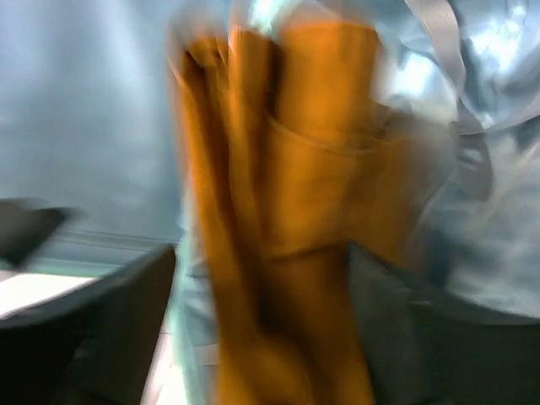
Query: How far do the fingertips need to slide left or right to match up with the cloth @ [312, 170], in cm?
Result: right by 2.1
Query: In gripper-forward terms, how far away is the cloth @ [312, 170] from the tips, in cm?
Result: 1.1
